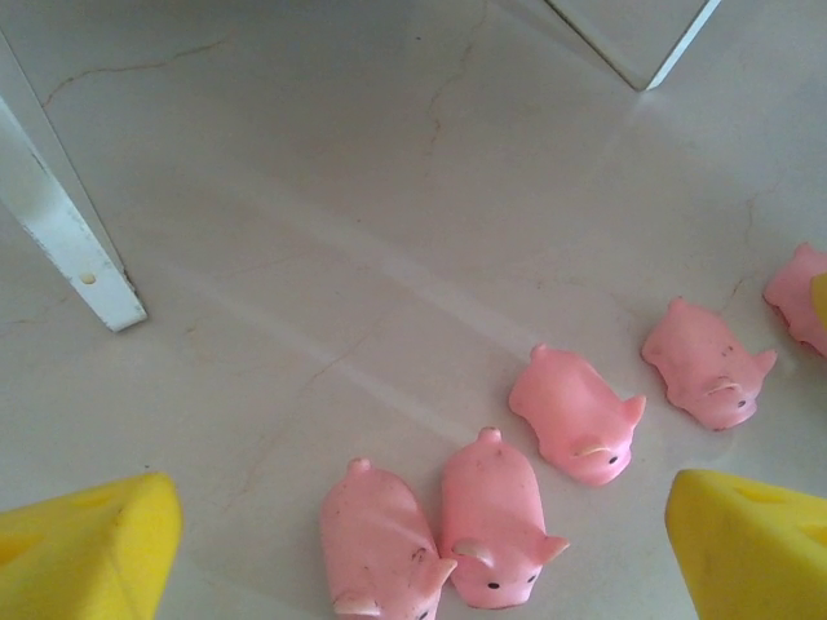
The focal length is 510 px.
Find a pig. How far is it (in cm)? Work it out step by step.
Position in the image: (389, 574)
Endpoints: (322, 539), (433, 539)
Size in pixels = 433 - 322 = 111 px
Actual size ≈ 3.0 cm
Distance from the camera = focal length · actual size / size in pixels = 510 · 3.0 / 111 = 13.8 cm
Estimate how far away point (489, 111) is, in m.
0.250
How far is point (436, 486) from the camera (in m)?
0.166
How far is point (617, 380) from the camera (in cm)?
19.6
